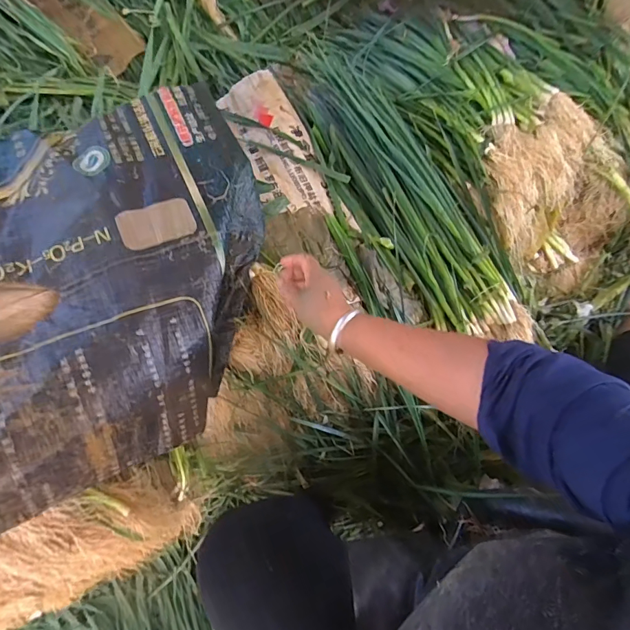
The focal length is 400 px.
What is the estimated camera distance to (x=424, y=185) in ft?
2.24

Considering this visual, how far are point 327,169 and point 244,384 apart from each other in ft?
1.32

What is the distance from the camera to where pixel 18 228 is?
0.52 meters

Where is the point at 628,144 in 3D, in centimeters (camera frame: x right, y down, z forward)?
(57.5, -31.4, 74.1)

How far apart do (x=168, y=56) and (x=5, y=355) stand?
2.469 feet

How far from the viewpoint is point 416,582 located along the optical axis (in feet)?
1.46

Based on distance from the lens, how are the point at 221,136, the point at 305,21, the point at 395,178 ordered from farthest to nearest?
1. the point at 305,21
2. the point at 395,178
3. the point at 221,136

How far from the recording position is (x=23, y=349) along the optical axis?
451 millimetres

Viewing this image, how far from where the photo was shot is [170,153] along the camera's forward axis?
1.874 ft

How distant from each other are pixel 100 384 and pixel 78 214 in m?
0.23

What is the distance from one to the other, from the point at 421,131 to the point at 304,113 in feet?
0.76

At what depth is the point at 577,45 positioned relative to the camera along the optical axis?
78.2 cm

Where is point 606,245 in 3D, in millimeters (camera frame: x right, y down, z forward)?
(620, -149, 859)

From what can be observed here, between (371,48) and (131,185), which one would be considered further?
(371,48)

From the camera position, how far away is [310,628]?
40.3cm

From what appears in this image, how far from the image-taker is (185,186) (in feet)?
1.82

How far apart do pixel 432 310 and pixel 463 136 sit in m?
0.34

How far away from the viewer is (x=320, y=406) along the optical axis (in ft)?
2.15

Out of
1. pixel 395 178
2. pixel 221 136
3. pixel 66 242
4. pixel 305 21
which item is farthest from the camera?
pixel 305 21

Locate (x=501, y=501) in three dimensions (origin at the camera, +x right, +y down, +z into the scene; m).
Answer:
(0.225, 0.226, 0.488)

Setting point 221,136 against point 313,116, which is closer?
point 221,136

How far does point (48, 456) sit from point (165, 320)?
183mm

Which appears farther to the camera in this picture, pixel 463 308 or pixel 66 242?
pixel 463 308
